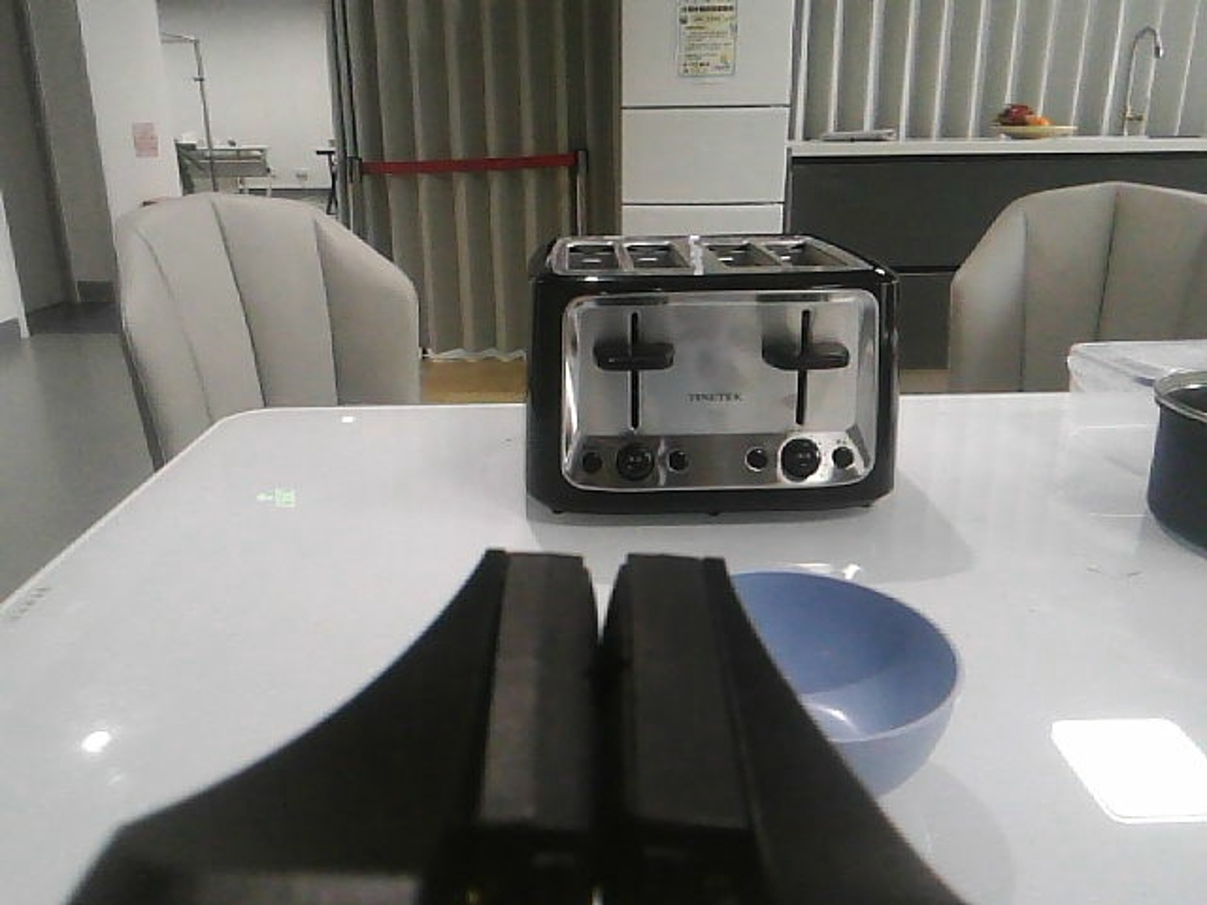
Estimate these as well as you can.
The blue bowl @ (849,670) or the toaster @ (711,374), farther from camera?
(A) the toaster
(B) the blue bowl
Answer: (A)
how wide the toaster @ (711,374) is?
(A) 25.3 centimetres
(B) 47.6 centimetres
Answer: (A)
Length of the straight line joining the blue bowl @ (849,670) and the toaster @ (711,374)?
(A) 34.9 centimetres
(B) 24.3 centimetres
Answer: (B)
